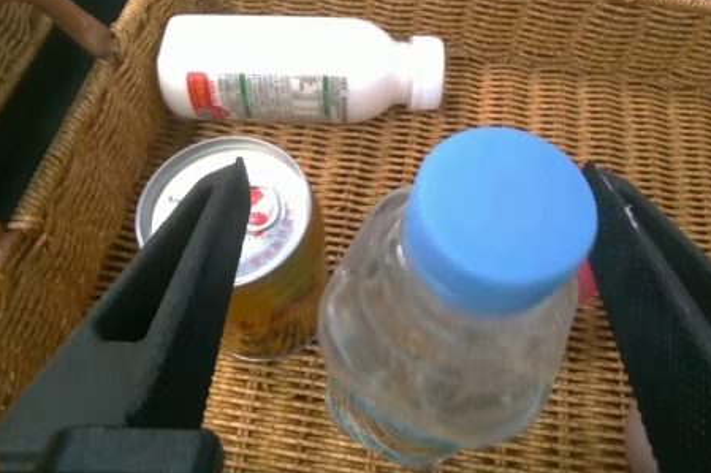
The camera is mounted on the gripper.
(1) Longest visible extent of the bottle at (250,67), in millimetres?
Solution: 152 millimetres.
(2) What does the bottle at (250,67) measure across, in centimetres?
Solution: 5.5 centimetres.
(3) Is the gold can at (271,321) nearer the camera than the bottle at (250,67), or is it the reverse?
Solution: The gold can.
